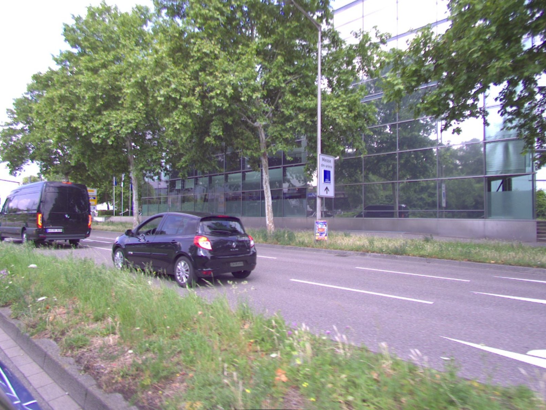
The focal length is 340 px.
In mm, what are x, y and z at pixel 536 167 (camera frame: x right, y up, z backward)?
(14224, 1948, -18400)

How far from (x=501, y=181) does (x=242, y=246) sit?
19303mm

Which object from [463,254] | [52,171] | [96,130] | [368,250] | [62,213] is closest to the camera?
[62,213]

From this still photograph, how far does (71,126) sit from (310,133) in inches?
660

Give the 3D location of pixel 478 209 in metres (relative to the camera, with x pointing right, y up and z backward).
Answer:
(12.03, -0.28, -19.96)

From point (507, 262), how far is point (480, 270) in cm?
86

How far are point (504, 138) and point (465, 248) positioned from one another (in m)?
9.30

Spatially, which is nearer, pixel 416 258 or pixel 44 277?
pixel 44 277

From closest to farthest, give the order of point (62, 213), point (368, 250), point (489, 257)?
point (489, 257), point (62, 213), point (368, 250)

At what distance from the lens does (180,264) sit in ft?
21.0

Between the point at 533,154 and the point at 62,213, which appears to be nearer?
the point at 62,213

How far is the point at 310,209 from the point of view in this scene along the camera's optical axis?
48003 millimetres

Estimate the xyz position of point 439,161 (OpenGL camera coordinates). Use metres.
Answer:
(14.52, 3.65, -29.74)

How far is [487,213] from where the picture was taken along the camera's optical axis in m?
19.6

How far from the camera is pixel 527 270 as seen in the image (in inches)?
378

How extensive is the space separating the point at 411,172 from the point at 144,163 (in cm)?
2339

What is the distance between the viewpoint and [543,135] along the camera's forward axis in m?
18.0

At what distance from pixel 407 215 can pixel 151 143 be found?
60.0ft

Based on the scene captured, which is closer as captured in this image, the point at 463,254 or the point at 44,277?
the point at 44,277

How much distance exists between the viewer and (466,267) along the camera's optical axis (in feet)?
34.8

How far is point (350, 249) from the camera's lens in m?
13.7

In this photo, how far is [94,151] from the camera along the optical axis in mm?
26336

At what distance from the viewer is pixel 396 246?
14095mm
